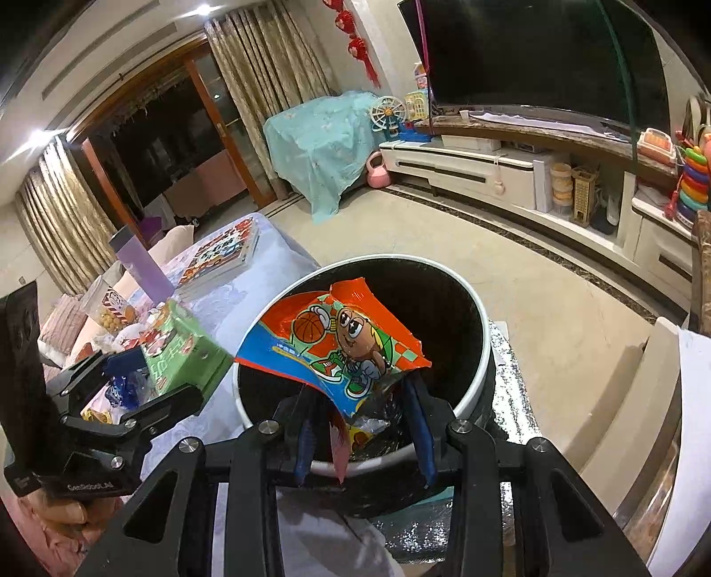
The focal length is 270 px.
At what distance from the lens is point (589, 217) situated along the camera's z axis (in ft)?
2.355

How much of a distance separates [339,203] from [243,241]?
155.6 cm

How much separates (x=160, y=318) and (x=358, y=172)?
182.1cm

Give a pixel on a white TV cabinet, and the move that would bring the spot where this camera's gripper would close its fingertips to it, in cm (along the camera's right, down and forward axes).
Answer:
[480,171], offset (52.5, -62.9, 89.5)

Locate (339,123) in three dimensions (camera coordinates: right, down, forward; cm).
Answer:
(-15.1, -128.1, 162.3)

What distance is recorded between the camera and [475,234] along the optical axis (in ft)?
3.595

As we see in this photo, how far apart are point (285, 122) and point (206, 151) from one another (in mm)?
1711

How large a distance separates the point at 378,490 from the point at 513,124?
1.199 meters

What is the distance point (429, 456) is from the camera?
0.220 ft

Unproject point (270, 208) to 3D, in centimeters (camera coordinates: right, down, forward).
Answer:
(-88.7, -95.0, 247.2)

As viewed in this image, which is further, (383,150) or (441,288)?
(383,150)

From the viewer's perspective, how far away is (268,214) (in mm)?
2350

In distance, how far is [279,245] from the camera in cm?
46.2

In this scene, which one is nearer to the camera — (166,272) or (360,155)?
(166,272)

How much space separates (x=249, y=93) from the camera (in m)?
1.800

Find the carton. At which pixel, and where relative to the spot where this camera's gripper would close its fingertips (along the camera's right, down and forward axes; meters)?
(185, 350), offset (-0.101, -0.010, 0.001)

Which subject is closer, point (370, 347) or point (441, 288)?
point (370, 347)

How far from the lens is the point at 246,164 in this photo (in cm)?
238.6

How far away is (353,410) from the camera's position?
3.72 inches
